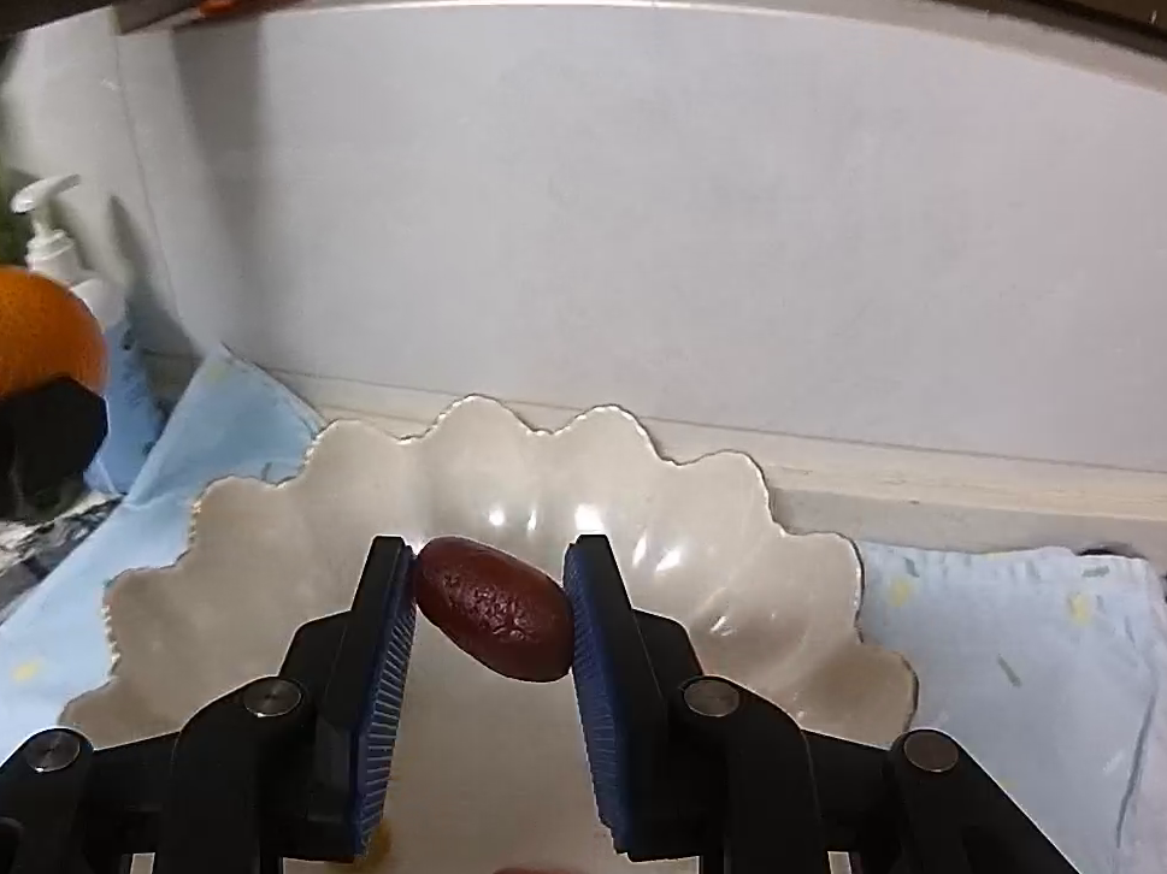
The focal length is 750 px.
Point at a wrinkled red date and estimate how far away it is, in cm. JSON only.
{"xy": [481, 595], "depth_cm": 10.9}
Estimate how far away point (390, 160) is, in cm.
30.3
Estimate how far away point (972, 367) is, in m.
0.27
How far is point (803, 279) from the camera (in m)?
0.28
